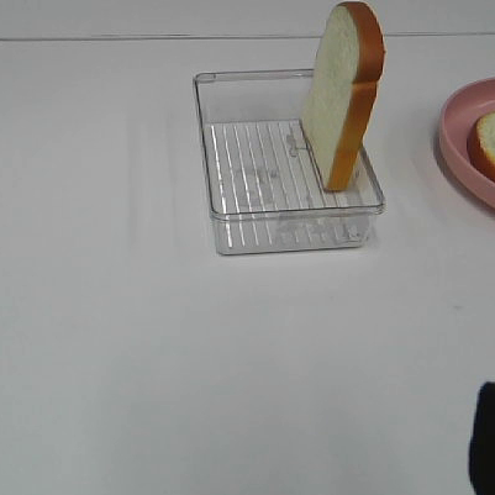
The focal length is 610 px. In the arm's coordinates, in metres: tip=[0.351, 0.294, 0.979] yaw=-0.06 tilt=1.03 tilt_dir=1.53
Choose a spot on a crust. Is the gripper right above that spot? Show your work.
Crust: pixel (370, 37)
Where the gripper would land: below the image
Offset right in the image ≈ 0.103 m
Offset up in the image ≈ 0.356 m
Image right, in the arm's axes = (cos(yaw), sin(yaw)) = (cos(-0.06), sin(-0.06)) = (0.998, -0.060)
Image up, in the arm's axes = (-sin(yaw), cos(yaw)) = (0.060, 0.998)
Move = offset right × image right + offset up × image up = 0.103 × (0.998, -0.060) + 0.356 × (0.060, 0.998) = (0.124, 0.349) m
Target = tip + move = (0.351, 0.294) + (0.124, 0.349) = (0.475, 0.643) m
Distance to move = √(0.124² + 0.349²) = 0.370 m
Lined up (within 0.02 m)? 0.370 ≥ 0.02, so no
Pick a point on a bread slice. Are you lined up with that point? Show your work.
Bread slice: pixel (348, 62)
Where the gripper would land: below the image
Offset right in the image ≈ 0.092 m
Offset up in the image ≈ 0.359 m
Image right, in the arm's axes = (cos(yaw), sin(yaw)) = (cos(-0.06), sin(-0.06)) = (0.998, -0.060)
Image up, in the arm's axes = (-sin(yaw), cos(yaw)) = (0.060, 0.998)
Move = offset right × image right + offset up × image up = 0.092 × (0.998, -0.060) + 0.359 × (0.060, 0.998) = (0.113, 0.353) m
Target = tip + move = (0.351, 0.294) + (0.113, 0.353) = (0.464, 0.647) m
Distance to move = √(0.113² + 0.353²) = 0.371 m
Lined up (within 0.02 m)? 0.371 ≥ 0.02, so no
